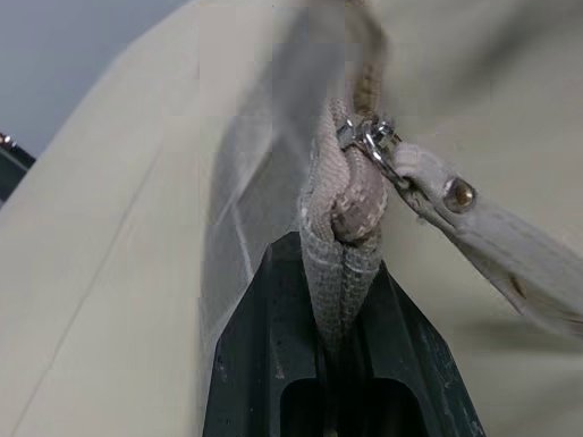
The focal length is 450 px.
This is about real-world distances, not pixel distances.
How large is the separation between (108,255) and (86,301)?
0.115 feet

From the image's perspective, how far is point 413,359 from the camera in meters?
0.06

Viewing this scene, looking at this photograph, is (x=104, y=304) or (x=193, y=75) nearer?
(x=104, y=304)

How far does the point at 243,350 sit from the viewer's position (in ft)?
0.21

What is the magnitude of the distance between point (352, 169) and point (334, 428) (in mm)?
40

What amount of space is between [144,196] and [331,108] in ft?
0.88

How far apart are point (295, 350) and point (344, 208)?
21mm

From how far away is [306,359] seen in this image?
61 millimetres

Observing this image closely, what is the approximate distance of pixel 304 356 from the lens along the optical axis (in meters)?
0.06

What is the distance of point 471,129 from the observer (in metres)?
0.16

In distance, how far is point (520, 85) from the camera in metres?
0.16

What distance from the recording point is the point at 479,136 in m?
0.16

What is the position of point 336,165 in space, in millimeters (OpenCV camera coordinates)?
(7, -8, 68)

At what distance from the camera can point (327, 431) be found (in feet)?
0.23

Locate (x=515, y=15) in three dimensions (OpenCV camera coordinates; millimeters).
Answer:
(92, -84, 184)

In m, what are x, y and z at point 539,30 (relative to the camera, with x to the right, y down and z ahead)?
(0.095, -0.072, 0.172)

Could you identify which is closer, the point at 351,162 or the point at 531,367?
the point at 351,162

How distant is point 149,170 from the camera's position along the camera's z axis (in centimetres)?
35.2

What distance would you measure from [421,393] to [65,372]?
0.24 metres

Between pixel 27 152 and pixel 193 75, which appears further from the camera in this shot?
pixel 27 152

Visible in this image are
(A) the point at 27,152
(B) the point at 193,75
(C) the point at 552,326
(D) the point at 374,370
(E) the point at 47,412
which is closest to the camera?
(D) the point at 374,370

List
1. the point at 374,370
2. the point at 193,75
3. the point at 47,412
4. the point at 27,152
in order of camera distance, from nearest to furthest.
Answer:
1. the point at 374,370
2. the point at 47,412
3. the point at 193,75
4. the point at 27,152
